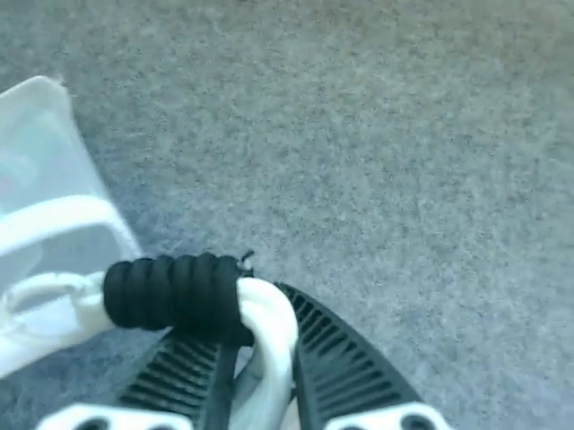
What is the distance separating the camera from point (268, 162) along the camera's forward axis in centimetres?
25.0

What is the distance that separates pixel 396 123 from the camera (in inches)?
10.53

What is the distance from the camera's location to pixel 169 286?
103 millimetres

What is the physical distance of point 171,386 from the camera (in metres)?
0.083

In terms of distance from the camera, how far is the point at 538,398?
0.648 ft

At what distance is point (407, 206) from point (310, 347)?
0.160 metres

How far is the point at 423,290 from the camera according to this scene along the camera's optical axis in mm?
219

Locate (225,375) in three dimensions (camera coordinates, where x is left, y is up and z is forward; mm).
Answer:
(17, -37, 94)

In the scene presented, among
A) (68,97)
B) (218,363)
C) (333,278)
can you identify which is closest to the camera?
(218,363)

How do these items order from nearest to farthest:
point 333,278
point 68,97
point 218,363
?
1. point 218,363
2. point 333,278
3. point 68,97

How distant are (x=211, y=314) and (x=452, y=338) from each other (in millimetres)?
152

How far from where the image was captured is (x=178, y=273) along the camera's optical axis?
0.104 metres

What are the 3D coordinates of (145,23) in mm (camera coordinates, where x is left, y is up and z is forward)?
(111, 140, 296)

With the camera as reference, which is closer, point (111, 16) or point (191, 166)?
point (191, 166)

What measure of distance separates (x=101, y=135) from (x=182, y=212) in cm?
7.6

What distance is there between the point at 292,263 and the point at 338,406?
0.143 m

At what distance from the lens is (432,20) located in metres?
0.312

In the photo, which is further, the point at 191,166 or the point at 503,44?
the point at 503,44

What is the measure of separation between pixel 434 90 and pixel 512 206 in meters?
0.096

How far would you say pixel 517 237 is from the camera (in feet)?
0.770

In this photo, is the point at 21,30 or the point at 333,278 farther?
the point at 21,30

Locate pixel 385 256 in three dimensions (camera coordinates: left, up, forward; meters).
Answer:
(-0.049, -0.023, 0.226)

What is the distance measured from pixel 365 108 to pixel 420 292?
12.7 centimetres
